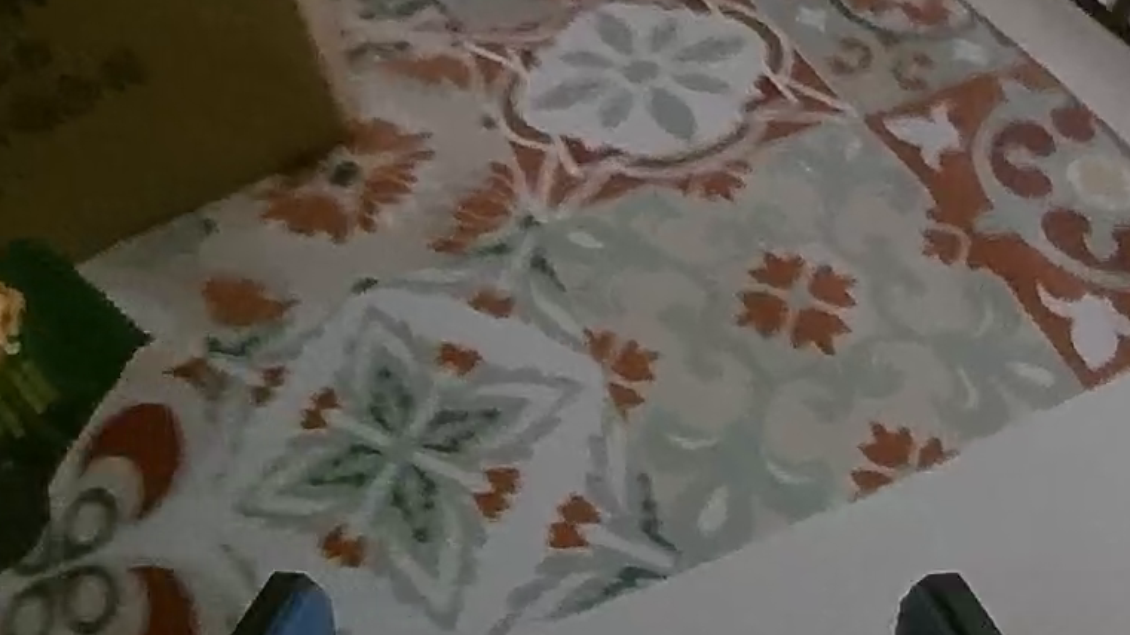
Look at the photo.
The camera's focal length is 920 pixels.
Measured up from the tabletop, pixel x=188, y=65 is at 5 centimeters.
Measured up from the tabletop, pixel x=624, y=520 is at 0 centimeters.
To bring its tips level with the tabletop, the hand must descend 3 centimeters.
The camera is 16 centimeters above the tabletop.
